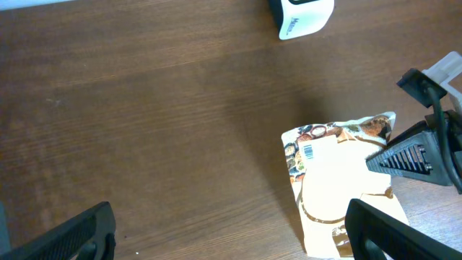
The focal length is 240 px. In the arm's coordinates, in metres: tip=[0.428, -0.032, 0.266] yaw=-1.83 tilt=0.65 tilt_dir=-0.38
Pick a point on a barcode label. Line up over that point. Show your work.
Barcode label: at (307, 148)
Where the gripper would land: (214, 185)
Error right in the picture ≈ 0.124 m
Error up in the picture ≈ 0.054 m
Picture right, in the arm's axes = (cos(yaw), sin(yaw)) = (cos(-1.83), sin(-1.83)) = (-0.256, -0.967)
Picture up, in the arm's axes = (-sin(yaw), cos(yaw)) = (0.967, -0.256)
Move = error right · picture right + error up · picture up = 0.124 · (-0.256, -0.967) + 0.054 · (0.967, -0.256) = (0.020, -0.134) m
New position = tip + move = (0.428, -0.032) + (0.020, -0.134) = (0.448, -0.166) m
Length of the move = √(0.020² + (-0.134)²) = 0.135 m
Lined up before the move (within 0.02 m)? 0.135 ≥ 0.02, so no
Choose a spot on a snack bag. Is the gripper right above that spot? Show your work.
Snack bag: at (328, 148)
Where the gripper would land: (214, 185)
Error right in the picture ≈ 0.151 m
Error up in the picture ≈ 0.054 m
Picture right, in the arm's axes = (cos(yaw), sin(yaw)) = (cos(-1.83), sin(-1.83)) = (-0.256, -0.967)
Picture up, in the arm's axes = (-sin(yaw), cos(yaw)) = (0.967, -0.256)
Move = error right · picture right + error up · picture up = 0.151 · (-0.256, -0.967) + 0.054 · (0.967, -0.256) = (0.014, -0.160) m
New position = tip + move = (0.428, -0.032) + (0.014, -0.160) = (0.442, -0.192) m
Length of the move = √(0.014² + (-0.160)²) = 0.161 m
Lined up (within 0.02 m)? 0.161 ≥ 0.02, so no
